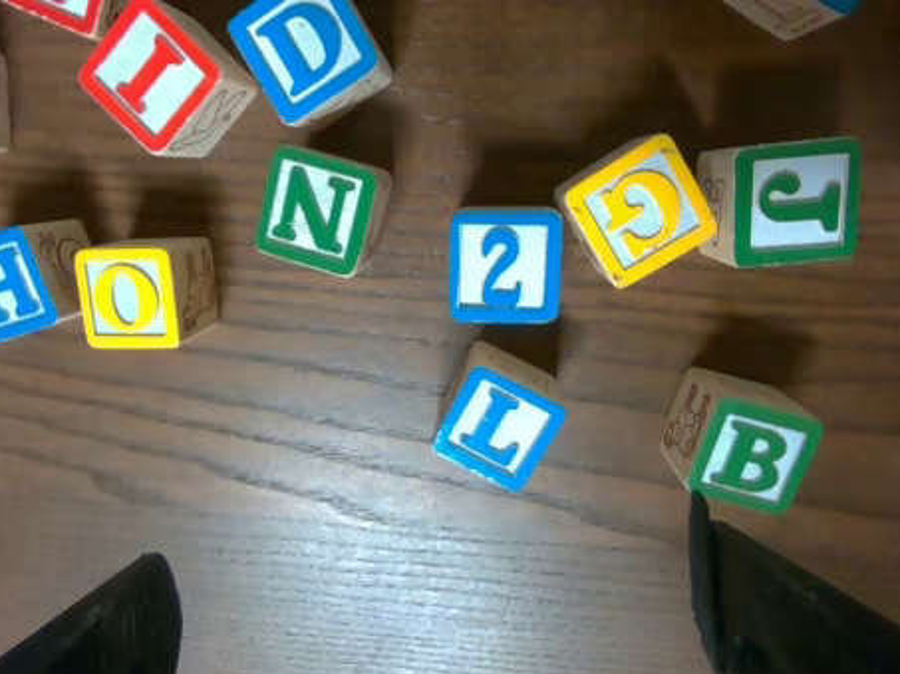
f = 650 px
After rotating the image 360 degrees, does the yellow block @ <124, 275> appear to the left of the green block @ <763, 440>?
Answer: yes
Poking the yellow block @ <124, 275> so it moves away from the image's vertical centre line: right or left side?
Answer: right
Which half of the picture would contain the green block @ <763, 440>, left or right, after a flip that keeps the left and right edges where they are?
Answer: right
